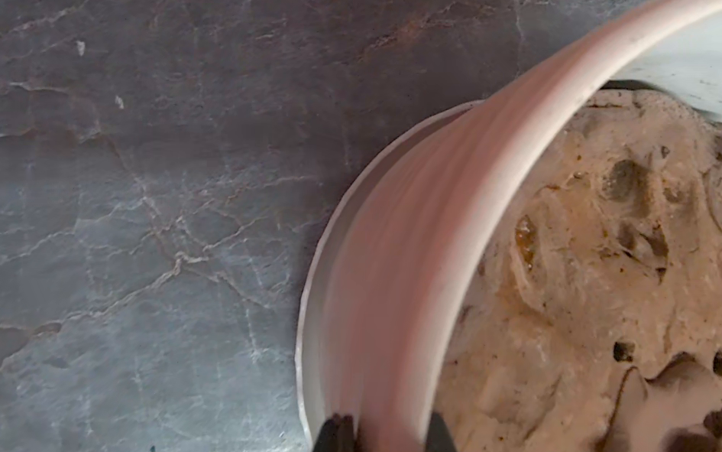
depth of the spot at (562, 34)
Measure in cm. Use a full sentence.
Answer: The picture puts the spot at (562, 34) at a depth of 26.8 centimeters.
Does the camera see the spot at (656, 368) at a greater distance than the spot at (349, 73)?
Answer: No
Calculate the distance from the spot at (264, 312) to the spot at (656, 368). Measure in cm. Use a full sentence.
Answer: From the spot at (264, 312) to the spot at (656, 368) it is 16.5 centimeters.
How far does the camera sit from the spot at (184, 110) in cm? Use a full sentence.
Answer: The range from the camera to the spot at (184, 110) is 24.2 centimeters.
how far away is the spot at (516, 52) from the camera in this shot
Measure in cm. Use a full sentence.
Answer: From the lens, the spot at (516, 52) is about 26.4 centimeters away.
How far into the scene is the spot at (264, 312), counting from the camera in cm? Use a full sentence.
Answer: The distance between the lens and the spot at (264, 312) is 25.0 centimeters.
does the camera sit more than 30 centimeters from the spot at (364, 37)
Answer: No
